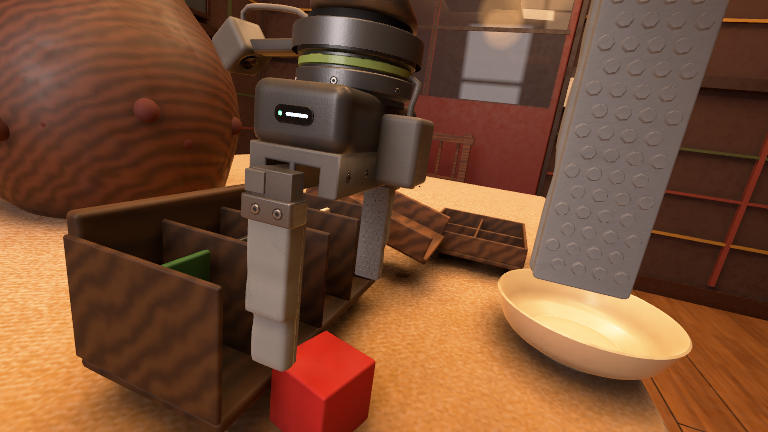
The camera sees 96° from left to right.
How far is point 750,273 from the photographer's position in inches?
94.76

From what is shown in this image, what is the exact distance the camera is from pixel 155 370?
201 mm

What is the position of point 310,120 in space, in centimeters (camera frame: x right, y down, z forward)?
(-3.0, -3.9, 14.3)

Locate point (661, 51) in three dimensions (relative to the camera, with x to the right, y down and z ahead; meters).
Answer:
(0.052, -0.031, 0.065)

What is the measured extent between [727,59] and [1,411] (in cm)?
336.9

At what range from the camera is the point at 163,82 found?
0.521 meters

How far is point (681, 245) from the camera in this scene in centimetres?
251.4

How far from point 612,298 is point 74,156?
29.07 inches

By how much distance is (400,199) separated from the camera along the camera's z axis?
552 millimetres

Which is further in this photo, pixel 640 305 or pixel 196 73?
pixel 196 73

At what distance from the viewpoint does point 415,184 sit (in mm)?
183

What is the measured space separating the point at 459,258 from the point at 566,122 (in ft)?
1.792

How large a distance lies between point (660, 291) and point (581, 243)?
324.9cm

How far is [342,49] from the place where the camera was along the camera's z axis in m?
0.159

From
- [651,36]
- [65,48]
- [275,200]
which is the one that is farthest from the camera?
[65,48]

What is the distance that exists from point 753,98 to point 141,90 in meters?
3.271

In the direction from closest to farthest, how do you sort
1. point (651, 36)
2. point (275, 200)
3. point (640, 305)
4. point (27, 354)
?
1. point (651, 36)
2. point (275, 200)
3. point (27, 354)
4. point (640, 305)

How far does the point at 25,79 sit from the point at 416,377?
1.971 ft

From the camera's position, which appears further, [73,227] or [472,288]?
[472,288]

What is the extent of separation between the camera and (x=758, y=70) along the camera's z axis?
2.193 m

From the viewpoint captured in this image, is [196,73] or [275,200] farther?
[196,73]

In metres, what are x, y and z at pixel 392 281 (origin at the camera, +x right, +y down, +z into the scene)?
(0.012, 0.091, 0.482)

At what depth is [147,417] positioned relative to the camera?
231 millimetres
